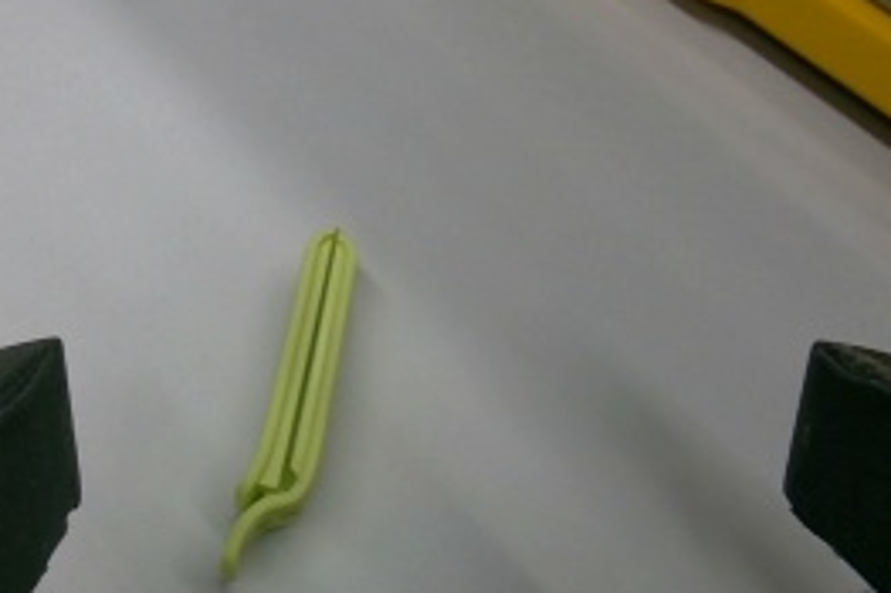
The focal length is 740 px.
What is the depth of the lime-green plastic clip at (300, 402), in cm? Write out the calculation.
Actual size ≈ 5.7 cm
Edges: (265, 532), (346, 238)
Size in the image = √((346 - 265)² + (532 - 238)²) = 305 px
Distance = focal length · actual size / size in the image = 740 · 5.7 / 305 = 13.8 cm
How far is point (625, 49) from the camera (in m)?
0.207
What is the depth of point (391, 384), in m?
0.144
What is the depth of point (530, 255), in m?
0.165
